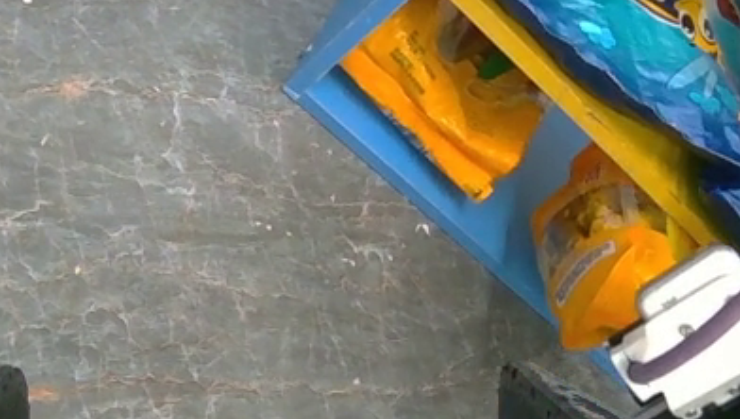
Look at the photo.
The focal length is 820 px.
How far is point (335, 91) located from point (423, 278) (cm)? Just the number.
13
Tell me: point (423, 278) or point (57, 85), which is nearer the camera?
point (57, 85)
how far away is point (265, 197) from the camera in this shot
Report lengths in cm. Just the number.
48
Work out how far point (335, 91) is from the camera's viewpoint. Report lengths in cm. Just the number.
53
